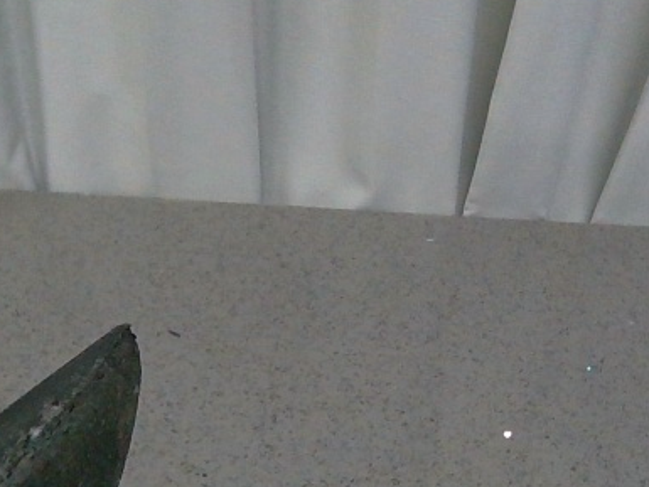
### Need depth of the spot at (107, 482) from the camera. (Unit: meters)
0.090

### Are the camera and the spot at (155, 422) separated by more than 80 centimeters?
no

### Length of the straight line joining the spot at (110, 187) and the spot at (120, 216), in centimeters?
4.2

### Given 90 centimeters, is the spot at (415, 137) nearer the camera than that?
yes

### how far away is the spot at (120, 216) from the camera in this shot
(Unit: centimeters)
62.4

